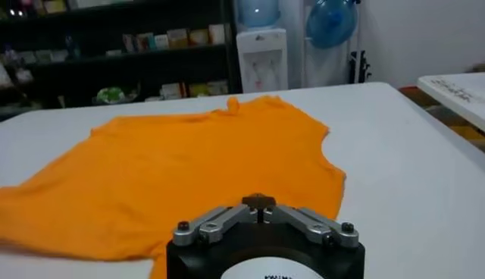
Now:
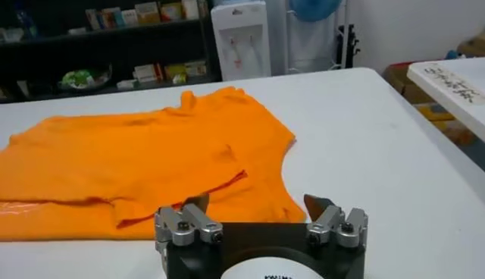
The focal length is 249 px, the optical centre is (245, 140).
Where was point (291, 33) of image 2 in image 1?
[307, 58]
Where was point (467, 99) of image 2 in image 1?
[466, 100]
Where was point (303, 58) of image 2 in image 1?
[318, 80]
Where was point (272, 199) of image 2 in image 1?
[317, 167]
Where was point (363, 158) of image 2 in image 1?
[384, 143]
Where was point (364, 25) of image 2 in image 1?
[376, 52]
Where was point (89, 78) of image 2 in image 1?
[120, 94]
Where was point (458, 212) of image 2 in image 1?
[459, 174]
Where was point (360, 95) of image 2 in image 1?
[378, 102]
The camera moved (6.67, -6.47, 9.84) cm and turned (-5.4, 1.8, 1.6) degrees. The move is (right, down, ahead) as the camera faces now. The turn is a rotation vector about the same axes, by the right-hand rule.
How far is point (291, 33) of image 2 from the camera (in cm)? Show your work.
Match in image 1: (307, 58)
Lens distortion: small
With the camera's turn undone = (307, 58) rotated by (5.4, -1.8, -1.6) degrees = (298, 30)
Parallax in x = 298 − 291 = 7 px, too small to triangulate
Depth ≈ 170.4 cm
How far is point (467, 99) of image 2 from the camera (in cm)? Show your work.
Match in image 1: (466, 100)
Lens distortion: small
With the camera's turn undone = (466, 100) rotated by (5.4, -1.8, -1.6) degrees = (455, 71)
Parallax in y = 71 − 99 = -28 px
Pixels from centre = 71 − 140 = -69 px
Depth = (focal length × move down − pixels from centre × move ahead) / parallax = (249 × (-6.47) − (-69) × 9.84) / (-28) = (-1611.03 − (-678.96)) / (-28) = -932.07 / (-28) = 33.3 cm
